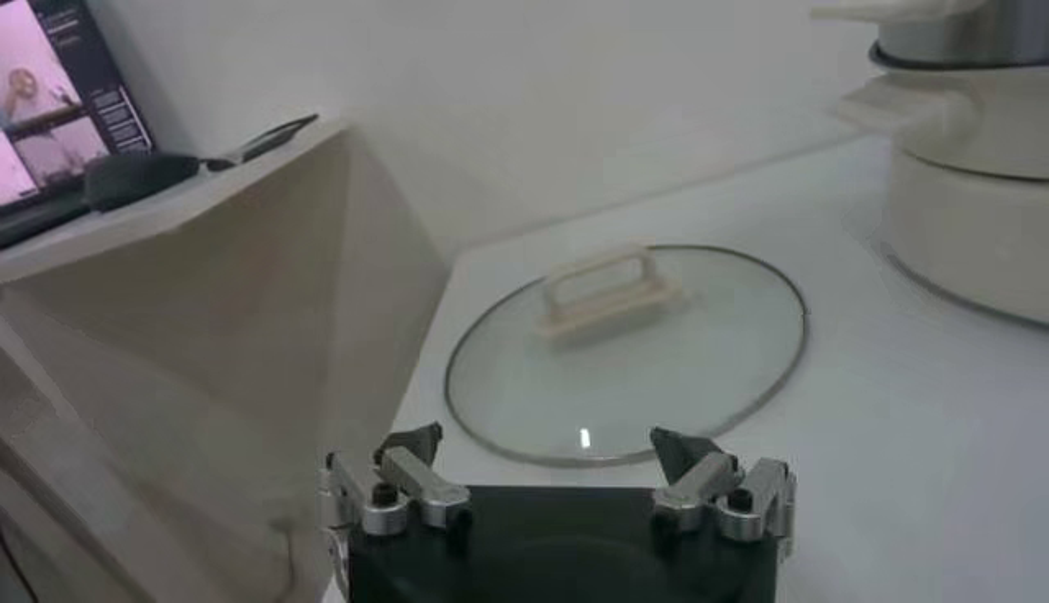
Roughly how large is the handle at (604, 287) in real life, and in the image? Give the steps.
True span ≈ 9.0 cm
Endpoints: (546, 306), (658, 270)
Span in the image = √((658 - 546)² + (306 - 270)²) = 118 px
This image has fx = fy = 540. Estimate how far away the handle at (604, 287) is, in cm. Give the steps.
Depth = focal length · true span / span in the image = 540 · 9.0 / 118 = 41.2 cm
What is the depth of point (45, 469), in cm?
75.5
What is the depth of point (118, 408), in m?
0.891
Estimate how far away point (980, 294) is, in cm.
31.7
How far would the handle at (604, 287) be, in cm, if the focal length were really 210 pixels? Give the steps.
Depth = focal length · true span / span in the image = 210 · 9.0 / 118 = 16.0 cm
